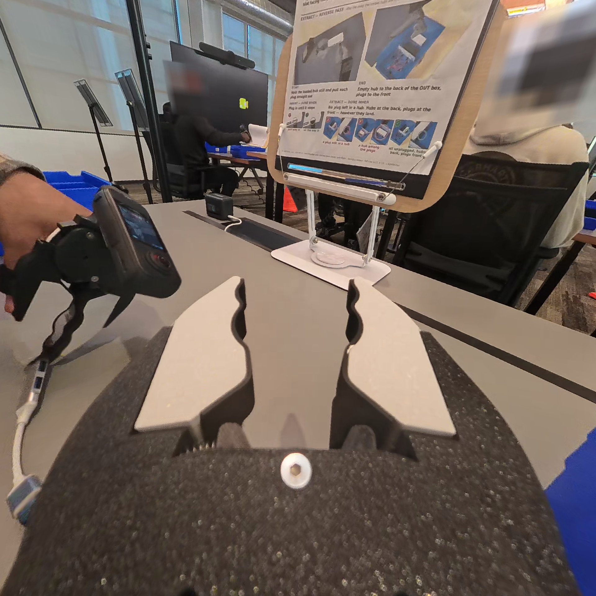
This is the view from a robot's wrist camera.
How do pixel column 357, row 256 and pixel column 55, row 8 compare, which is closer to the camera?
pixel column 357, row 256
what is distance of pixel column 204, row 391 to the camera
Round it.
3 inches
which of pixel column 406, row 285 and pixel column 28, row 566 does the camera see from farther away
pixel column 406, row 285
What's nearer the camera in this picture, pixel column 145, row 20 or pixel column 368, row 472?
pixel column 368, row 472
what's the real distance pixel column 368, row 472 to pixel column 204, row 391
Round it.
2 inches
what is distance between pixel column 28, row 566 and pixel column 357, row 256
Round it.
23 inches
How distant is pixel column 145, row 20 from pixel column 55, row 8? Round it.
45 inches
